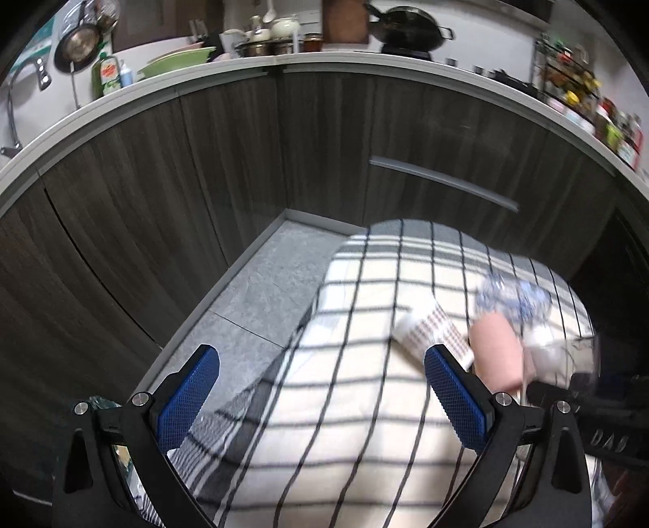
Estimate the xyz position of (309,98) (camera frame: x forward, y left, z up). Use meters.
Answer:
(0.739, 0.043, 0.642)

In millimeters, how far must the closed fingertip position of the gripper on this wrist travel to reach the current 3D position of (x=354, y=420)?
166

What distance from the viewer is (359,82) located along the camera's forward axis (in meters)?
0.63

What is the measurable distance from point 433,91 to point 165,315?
3.574ft

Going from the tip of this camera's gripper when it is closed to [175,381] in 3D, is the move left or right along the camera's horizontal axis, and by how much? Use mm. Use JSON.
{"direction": "left", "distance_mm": 53}

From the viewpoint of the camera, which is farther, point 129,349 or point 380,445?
point 129,349

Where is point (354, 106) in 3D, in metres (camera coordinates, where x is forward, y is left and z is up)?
(0.706, -0.113, 0.577)

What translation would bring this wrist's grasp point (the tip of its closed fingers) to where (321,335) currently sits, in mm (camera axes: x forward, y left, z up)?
(181, 0, -41)

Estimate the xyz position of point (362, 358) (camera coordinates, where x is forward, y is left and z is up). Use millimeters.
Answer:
(289, -49, -100)

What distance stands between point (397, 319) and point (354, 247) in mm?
154

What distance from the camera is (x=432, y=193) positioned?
0.81 meters

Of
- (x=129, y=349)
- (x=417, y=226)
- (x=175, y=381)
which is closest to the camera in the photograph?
(x=175, y=381)

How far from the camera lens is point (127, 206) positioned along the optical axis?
0.44 meters

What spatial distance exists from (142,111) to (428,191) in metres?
0.92

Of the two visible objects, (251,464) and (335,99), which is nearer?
(251,464)

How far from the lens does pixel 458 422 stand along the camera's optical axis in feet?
0.23

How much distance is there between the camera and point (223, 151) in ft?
2.21

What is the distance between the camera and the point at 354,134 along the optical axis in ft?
2.57

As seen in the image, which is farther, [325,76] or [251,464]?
[325,76]

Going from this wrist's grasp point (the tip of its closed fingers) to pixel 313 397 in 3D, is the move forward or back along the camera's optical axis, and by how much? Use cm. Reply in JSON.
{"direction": "forward", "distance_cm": 12.6}

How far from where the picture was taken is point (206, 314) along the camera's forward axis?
88.5 cm

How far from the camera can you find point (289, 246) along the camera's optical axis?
113.9 centimetres

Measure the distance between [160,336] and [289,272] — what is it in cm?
57.5

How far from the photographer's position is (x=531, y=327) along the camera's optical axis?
249 mm

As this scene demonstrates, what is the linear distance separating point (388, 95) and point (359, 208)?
487 mm

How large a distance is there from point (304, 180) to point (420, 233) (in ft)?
2.35

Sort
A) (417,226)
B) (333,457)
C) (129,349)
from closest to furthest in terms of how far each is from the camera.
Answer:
(333,457) → (417,226) → (129,349)
